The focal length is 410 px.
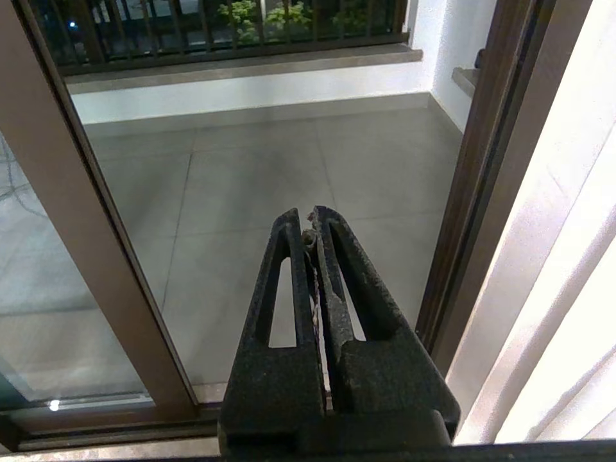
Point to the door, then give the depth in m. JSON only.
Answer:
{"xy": [54, 192], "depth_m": 0.514}

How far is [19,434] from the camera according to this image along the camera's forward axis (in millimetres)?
985

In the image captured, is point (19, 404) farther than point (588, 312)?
Yes

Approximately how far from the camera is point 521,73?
478 millimetres

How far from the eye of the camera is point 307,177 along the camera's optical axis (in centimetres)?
154.3

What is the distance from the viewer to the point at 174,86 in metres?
1.879

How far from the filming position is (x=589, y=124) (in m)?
0.408

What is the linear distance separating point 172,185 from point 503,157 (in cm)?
126.4

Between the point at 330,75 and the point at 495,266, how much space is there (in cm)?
153.1

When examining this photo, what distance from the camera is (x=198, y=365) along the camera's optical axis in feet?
3.531

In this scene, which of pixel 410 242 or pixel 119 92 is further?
pixel 119 92

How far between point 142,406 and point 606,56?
106.9 centimetres

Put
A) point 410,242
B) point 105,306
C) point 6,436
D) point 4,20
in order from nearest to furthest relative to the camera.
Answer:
1. point 4,20
2. point 105,306
3. point 6,436
4. point 410,242

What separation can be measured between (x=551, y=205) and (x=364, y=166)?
3.759ft

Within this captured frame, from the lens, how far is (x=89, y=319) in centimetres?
73.4

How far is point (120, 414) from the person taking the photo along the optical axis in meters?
0.983

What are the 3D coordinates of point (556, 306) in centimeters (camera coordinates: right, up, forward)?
(28.4, -8.7, 49.4)

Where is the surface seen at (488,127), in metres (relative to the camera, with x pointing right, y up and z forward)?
(0.225, 0.130, 0.535)
